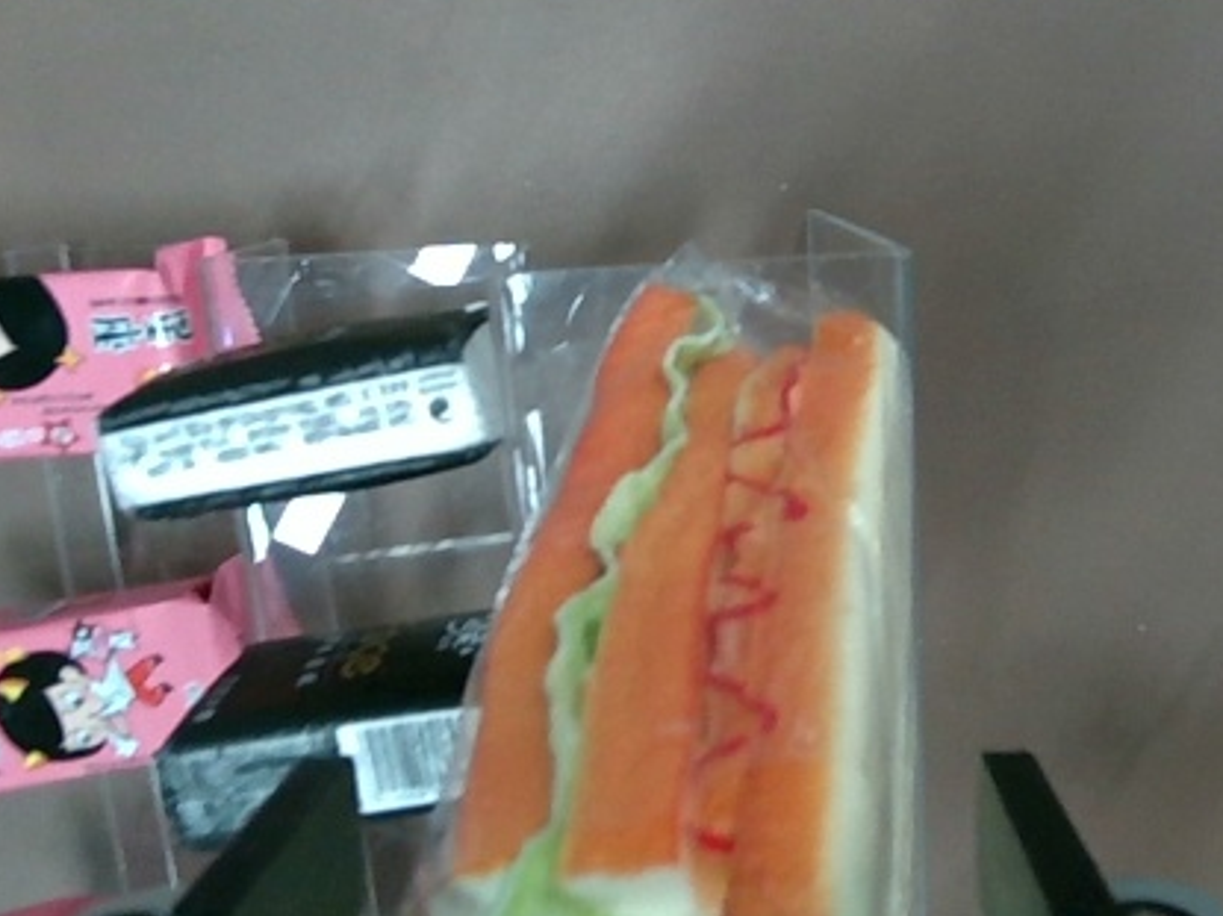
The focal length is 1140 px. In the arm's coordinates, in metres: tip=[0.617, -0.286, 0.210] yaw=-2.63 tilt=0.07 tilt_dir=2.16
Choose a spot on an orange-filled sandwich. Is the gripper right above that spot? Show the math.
Orange-filled sandwich: at (691, 646)
Where the gripper would land: (678, 771)
Offset right in the image ≈ 0.003 m
Offset up in the image ≈ 0.024 m
Image right, in the arm's axes = (cos(yaw), sin(yaw)) = (cos(-2.63), sin(-2.63)) = (-0.872, -0.490)
Image up, in the arm's axes = (-sin(yaw), cos(yaw)) = (0.490, -0.872)
Move = offset right * image right + offset up * image up = 0.003 * (-0.872, -0.490) + 0.024 * (0.490, -0.872) = (0.009, -0.022) m
New position = tip + move = (0.617, -0.286) + (0.009, -0.022) = (0.626, -0.308) m
Length of the move = sqrt(0.009^2 + (-0.022)^2) = 0.024 m
Lined up (within 0.02 m)? 0.024 >= 0.02, so no
